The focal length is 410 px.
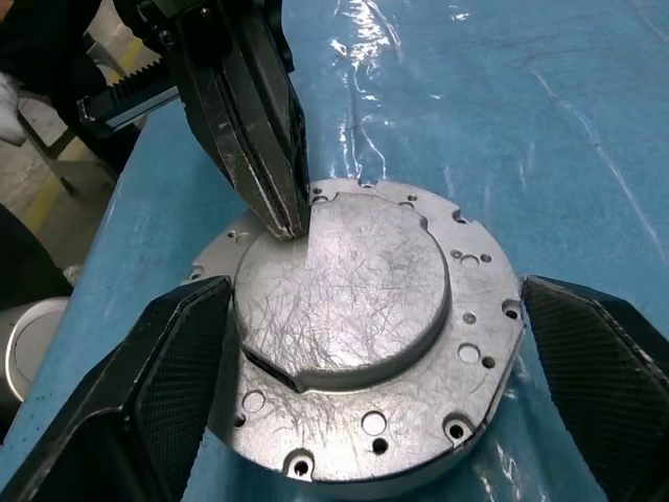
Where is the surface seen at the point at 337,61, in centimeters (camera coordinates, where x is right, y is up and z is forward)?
(0.5, 12.6, 27.0)

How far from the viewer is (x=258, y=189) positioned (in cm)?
11.7

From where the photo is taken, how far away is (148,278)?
0.594ft

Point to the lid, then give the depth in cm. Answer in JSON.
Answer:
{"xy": [350, 288], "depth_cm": 10.1}

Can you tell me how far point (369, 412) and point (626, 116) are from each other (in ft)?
0.673

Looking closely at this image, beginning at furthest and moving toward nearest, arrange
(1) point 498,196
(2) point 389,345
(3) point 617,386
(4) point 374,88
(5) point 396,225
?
1. (4) point 374,88
2. (1) point 498,196
3. (5) point 396,225
4. (2) point 389,345
5. (3) point 617,386

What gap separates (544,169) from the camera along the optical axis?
0.611 feet

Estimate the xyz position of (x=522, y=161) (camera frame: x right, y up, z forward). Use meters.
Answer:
(0.089, 0.043, 0.192)

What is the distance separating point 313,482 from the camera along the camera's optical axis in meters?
0.078

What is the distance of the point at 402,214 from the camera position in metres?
0.119

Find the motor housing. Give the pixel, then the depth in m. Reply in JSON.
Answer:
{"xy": [476, 361], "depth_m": 0.091}

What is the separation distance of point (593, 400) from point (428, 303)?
0.117ft

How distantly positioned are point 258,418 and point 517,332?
2.37 inches

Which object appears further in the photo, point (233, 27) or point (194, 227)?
point (194, 227)

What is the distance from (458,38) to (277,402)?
26.6cm

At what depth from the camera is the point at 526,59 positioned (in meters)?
0.243

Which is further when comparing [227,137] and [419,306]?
[227,137]

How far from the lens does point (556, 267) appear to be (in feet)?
0.506

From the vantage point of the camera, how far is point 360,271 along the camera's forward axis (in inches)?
4.09
